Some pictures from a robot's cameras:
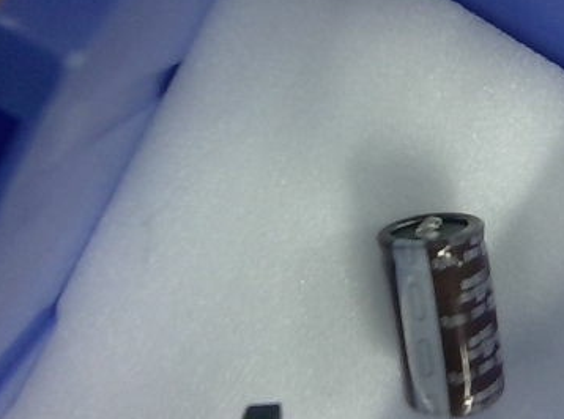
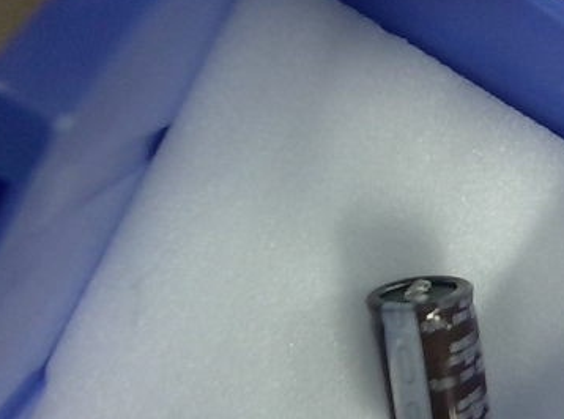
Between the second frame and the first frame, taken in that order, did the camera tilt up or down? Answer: down
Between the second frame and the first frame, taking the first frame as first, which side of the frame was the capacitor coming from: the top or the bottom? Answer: the top
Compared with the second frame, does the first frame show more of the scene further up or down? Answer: down
